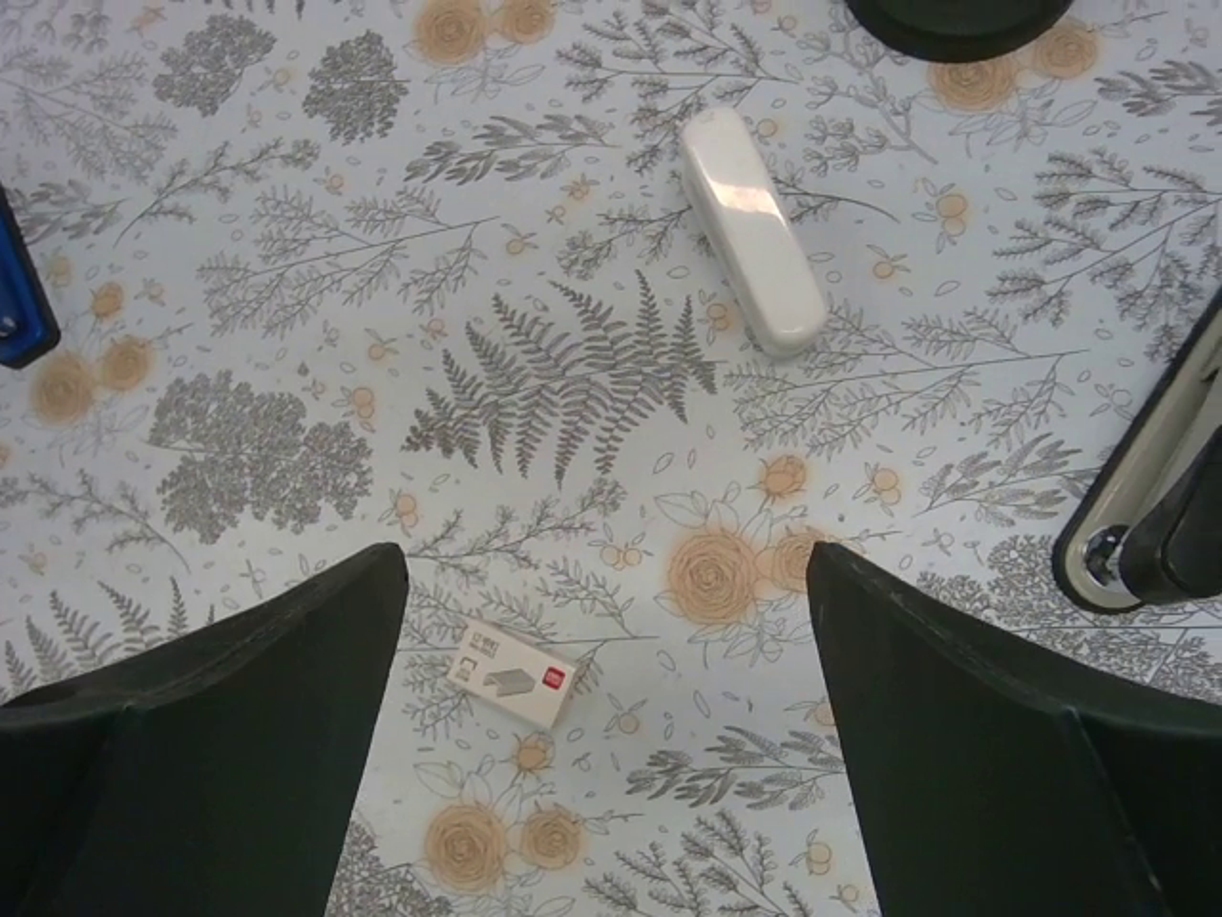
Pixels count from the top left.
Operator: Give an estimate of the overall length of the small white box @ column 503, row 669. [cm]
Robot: ~5.4 centimeters
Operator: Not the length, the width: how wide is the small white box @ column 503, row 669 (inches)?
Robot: ~1.2 inches
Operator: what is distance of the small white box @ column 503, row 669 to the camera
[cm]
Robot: ~33.9 centimeters
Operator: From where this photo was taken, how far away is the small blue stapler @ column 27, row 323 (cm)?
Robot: ~40.3 centimeters
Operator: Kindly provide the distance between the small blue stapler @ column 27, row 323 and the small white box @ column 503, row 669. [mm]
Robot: ~323 millimeters
